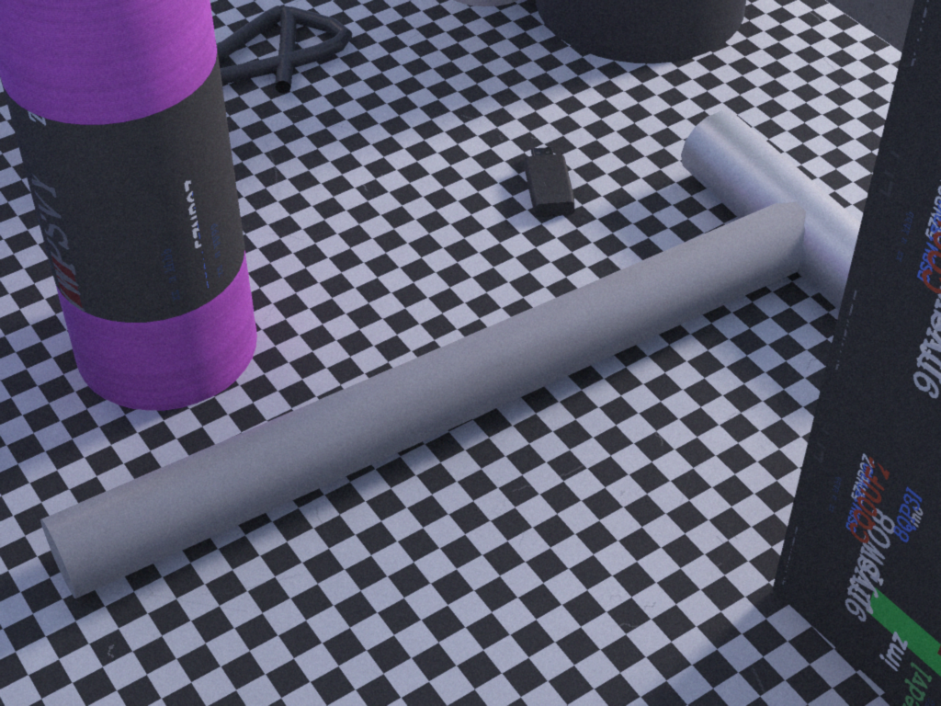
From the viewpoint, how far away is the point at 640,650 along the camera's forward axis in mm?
439

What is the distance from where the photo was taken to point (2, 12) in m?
0.40

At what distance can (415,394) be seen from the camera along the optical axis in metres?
0.47

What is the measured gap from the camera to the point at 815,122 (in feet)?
1.98

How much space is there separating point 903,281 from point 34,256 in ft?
1.06

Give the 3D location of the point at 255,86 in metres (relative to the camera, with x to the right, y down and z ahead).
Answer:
(-0.085, -0.105, 0.619)

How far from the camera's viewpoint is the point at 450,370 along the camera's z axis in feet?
1.57

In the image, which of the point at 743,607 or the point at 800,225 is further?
the point at 800,225

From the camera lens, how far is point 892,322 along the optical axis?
356 millimetres

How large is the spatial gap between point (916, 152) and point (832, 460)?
0.10 meters

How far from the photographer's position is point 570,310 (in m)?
0.50

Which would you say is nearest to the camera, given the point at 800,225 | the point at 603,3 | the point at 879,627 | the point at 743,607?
the point at 879,627

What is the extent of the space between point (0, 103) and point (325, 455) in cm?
24.2

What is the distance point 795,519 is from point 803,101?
9.41 inches

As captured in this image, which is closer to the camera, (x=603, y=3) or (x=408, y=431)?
(x=408, y=431)

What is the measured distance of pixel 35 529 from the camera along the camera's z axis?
46.8 cm

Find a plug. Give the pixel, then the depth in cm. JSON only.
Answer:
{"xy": [549, 183], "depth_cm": 56.8}

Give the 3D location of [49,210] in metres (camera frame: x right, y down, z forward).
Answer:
(-0.121, -0.041, 0.449)
